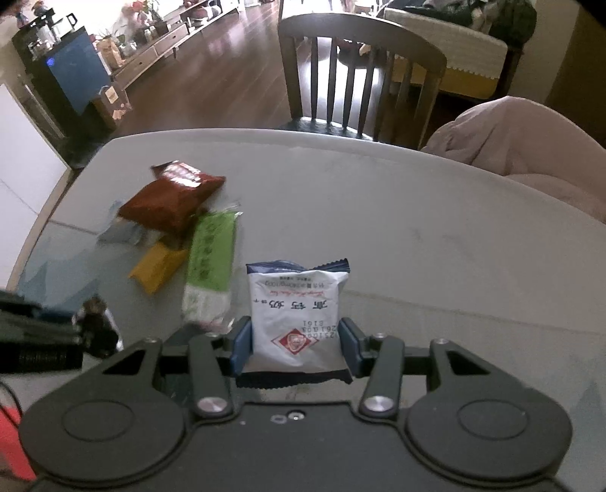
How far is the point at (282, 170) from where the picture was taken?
303 millimeters.
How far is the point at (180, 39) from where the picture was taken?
2020 millimeters.
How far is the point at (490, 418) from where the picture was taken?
44 millimeters.
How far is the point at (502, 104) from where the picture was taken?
351 millimeters.
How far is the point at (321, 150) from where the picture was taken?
312 millimeters.
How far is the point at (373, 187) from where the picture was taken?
283 millimeters.
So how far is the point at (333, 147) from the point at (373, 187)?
74 millimeters.
